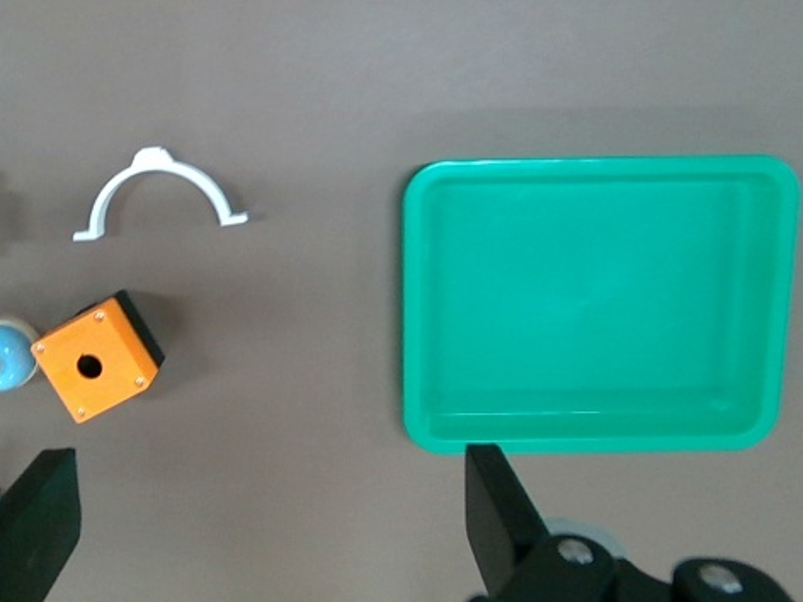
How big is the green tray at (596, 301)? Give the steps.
Real size ≈ 33.0 cm
Edges: (404, 306), (789, 302)
Size in the image = √((789 - 404)² + (306 - 302)²) = 385 px
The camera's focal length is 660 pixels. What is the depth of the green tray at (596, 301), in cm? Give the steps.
Distance = focal length × real size / size in the image = 660 × 33.0 / 385 = 56.6 cm
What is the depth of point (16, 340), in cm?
57.6
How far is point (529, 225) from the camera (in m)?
0.580
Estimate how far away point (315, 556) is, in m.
0.637
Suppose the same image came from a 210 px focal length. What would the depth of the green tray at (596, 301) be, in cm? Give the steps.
Distance = focal length × real size / size in the image = 210 × 33.0 / 385 = 18.0 cm
